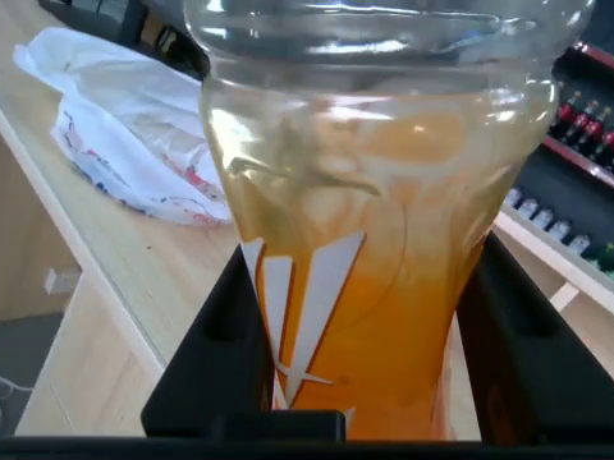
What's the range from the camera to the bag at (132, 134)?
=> Around 453 mm.
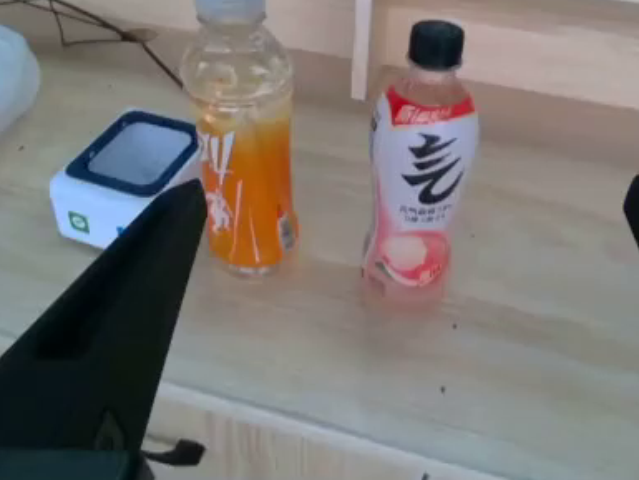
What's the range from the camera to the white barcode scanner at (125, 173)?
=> Around 451 mm.
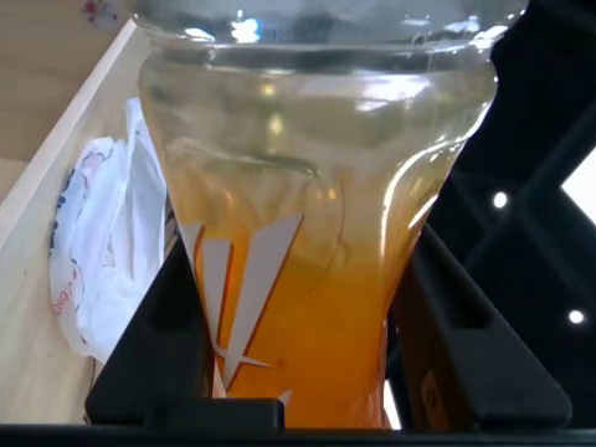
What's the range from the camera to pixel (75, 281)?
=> Around 393 mm.
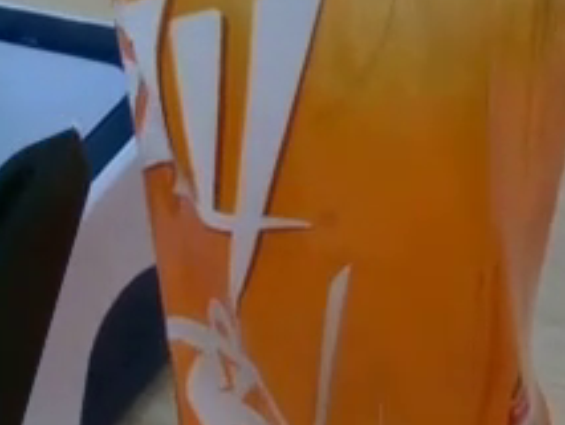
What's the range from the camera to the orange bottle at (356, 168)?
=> Around 96 mm.
